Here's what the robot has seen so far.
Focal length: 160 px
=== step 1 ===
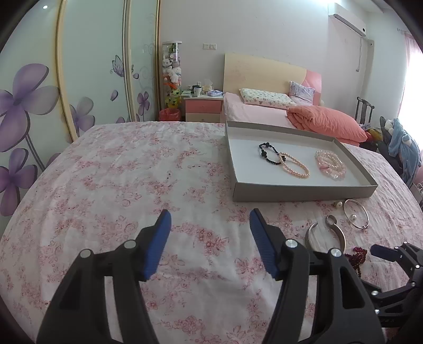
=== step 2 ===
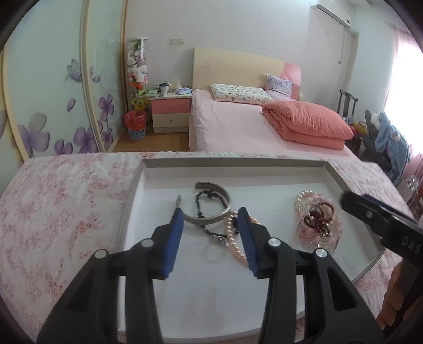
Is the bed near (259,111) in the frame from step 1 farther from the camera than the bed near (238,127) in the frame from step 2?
yes
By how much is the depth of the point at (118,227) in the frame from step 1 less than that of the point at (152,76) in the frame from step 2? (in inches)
58.4 inches
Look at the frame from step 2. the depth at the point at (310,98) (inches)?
80.8 inches
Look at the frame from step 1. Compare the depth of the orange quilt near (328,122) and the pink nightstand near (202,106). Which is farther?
the pink nightstand
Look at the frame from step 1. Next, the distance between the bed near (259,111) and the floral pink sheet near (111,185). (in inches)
60.6 inches
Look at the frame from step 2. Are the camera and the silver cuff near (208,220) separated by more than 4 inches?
yes
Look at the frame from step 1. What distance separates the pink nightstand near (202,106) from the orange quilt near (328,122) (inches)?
53.9 inches
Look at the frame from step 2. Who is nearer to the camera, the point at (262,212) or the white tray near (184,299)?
the white tray near (184,299)
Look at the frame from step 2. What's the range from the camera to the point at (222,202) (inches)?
7.9 inches
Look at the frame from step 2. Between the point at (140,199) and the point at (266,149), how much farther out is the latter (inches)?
29.0 inches
